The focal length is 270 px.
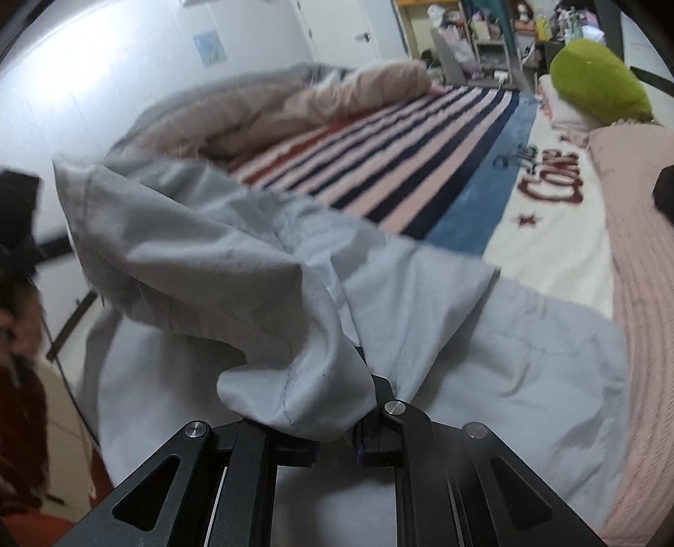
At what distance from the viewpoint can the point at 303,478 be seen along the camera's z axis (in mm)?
92

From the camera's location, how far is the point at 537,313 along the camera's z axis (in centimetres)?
12.0

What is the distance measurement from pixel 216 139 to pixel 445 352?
776 millimetres

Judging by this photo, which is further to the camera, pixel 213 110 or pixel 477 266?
pixel 213 110

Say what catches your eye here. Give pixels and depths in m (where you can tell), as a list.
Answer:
- pink ribbed cover (642, 276)
- white Coke-print panel (551, 211): 0.250 m

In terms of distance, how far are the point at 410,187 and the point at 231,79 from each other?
0.612 metres

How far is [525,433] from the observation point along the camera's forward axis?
7.6 centimetres

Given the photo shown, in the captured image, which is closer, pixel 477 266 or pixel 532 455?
pixel 532 455

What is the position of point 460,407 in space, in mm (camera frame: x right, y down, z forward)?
(55, 58, 99)

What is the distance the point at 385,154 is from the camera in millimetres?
477

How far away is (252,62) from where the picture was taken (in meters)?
2.150

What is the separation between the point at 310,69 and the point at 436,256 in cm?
92.0

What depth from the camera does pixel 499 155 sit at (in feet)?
1.240

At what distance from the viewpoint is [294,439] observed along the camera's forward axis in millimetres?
69

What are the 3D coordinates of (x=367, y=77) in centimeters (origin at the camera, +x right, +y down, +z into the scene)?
(9.9, -63.3, 69.4)

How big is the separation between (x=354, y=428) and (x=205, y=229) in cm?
9.3

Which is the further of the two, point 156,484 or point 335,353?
point 335,353

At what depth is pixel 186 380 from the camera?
5.68 inches
